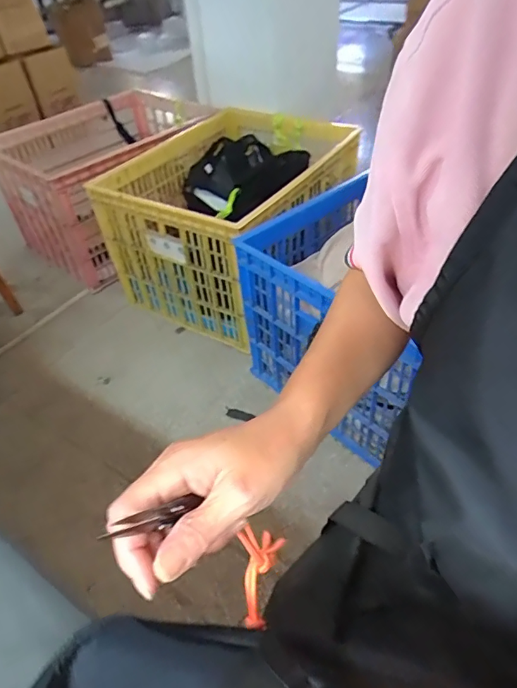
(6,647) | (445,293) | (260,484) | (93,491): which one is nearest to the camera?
(445,293)

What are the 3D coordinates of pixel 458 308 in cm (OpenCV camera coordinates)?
(8.9, -1.6, 21.2)

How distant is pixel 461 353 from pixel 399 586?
245 millimetres

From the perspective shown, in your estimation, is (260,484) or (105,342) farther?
(105,342)

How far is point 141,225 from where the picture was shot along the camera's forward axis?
5.533 feet

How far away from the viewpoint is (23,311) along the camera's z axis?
2278mm

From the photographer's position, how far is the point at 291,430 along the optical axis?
10.75 inches

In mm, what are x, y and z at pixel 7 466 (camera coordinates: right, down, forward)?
(-757, 370, 1438)

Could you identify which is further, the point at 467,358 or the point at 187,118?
the point at 187,118

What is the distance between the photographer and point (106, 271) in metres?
2.178

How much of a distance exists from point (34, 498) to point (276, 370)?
0.800m

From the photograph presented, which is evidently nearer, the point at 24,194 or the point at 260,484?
the point at 260,484

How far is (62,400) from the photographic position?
1702 mm

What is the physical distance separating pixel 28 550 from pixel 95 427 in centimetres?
42.2

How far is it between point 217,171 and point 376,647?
6.002 ft

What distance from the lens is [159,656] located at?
222 mm

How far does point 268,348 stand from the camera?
1.485 meters

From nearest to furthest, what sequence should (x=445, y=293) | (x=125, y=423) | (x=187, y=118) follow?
(x=445, y=293)
(x=125, y=423)
(x=187, y=118)

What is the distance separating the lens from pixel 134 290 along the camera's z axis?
1949 mm

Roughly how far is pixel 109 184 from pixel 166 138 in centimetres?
34.4

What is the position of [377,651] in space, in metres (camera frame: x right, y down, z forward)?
(0.087, 0.225, 0.349)

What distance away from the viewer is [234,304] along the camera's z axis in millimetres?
1616

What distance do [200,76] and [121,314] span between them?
105.4 centimetres
